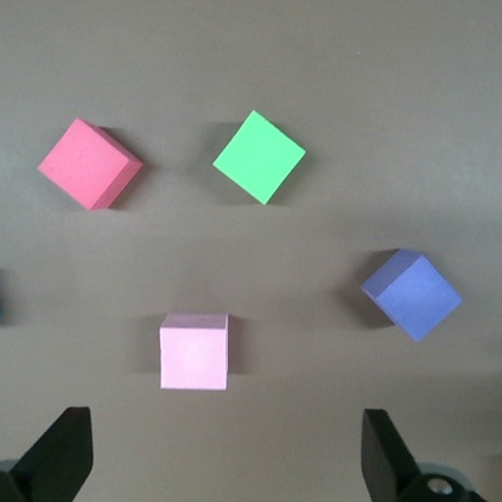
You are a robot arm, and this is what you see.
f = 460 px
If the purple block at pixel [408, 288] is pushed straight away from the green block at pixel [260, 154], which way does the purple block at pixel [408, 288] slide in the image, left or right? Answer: Right
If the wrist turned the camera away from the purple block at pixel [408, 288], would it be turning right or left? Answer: Left
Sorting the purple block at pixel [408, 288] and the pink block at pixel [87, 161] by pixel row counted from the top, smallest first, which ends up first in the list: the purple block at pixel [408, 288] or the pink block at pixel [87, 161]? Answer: The pink block
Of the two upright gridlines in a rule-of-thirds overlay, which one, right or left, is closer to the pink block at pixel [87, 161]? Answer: Left
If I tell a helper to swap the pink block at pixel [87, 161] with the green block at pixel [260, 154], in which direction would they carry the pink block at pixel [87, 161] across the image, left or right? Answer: Right
